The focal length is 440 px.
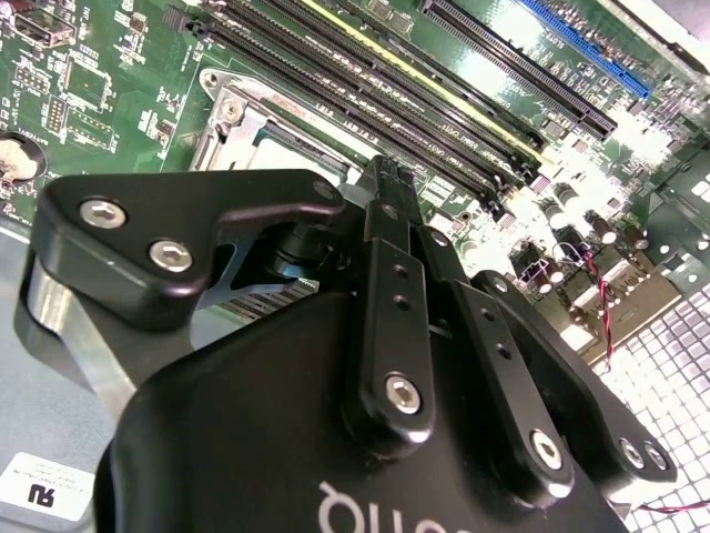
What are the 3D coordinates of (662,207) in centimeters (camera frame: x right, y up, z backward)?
(14.1, 2.6, -19.8)

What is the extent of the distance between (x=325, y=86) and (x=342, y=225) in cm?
8.4

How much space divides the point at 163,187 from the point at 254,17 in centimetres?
10.7

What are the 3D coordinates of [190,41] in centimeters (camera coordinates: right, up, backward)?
(-6.5, 8.9, -17.3)

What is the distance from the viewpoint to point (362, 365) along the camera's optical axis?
0.07 m

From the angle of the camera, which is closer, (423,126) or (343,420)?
(343,420)

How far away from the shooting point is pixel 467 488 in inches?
2.69

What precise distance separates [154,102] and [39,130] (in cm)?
5.9

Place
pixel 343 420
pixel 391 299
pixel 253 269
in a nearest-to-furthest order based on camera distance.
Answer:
pixel 343 420
pixel 391 299
pixel 253 269

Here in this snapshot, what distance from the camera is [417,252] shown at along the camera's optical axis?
127 millimetres

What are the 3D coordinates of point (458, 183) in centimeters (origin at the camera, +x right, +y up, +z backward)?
(4.8, 3.6, -19.7)

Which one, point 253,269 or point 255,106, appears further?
point 255,106

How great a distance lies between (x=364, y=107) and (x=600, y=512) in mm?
157

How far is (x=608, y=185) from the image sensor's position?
0.652 feet

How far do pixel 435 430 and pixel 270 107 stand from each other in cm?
15.2

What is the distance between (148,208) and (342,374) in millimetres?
47

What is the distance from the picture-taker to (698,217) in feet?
0.59

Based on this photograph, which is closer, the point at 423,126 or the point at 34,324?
the point at 34,324

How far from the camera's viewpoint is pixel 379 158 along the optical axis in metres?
0.17

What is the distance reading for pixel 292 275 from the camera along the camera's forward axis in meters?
0.12

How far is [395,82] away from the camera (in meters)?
0.17

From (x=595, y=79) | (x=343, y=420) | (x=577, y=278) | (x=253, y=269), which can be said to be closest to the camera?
(x=343, y=420)

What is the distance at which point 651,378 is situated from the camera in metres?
0.27
